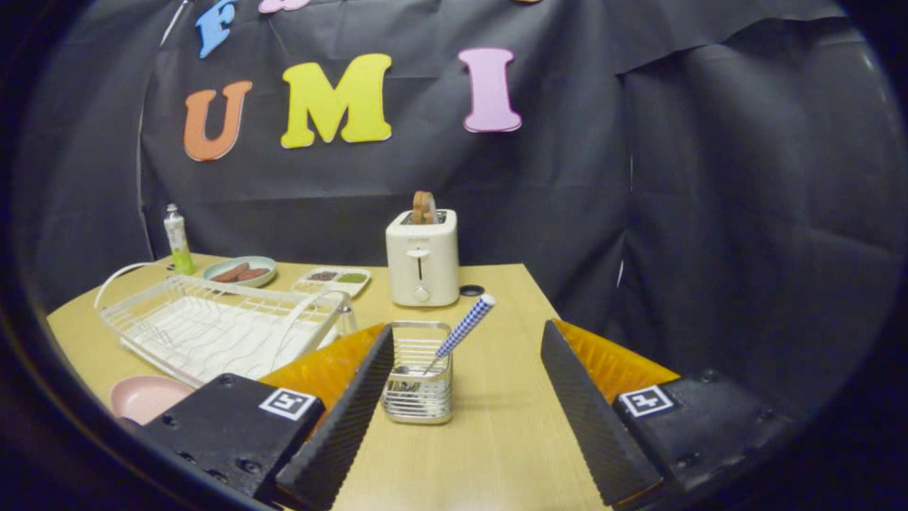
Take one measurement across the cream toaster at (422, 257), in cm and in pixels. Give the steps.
Physical span ≈ 11.9 cm
Endpoints: (387, 259), (457, 257)
Span in the image = √((457 − 387)² + (259 − 257)²) = 70 px
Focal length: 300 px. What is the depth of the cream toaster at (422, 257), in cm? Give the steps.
Distance = focal length × physical span / span in the image = 300 × 11.9 / 70 = 51.0 cm
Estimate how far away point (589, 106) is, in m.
0.805
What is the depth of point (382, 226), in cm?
81.0
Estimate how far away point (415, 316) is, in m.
0.475
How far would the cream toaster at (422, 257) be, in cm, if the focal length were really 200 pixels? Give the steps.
Distance = focal length × physical span / span in the image = 200 × 11.9 / 70 = 34.0 cm
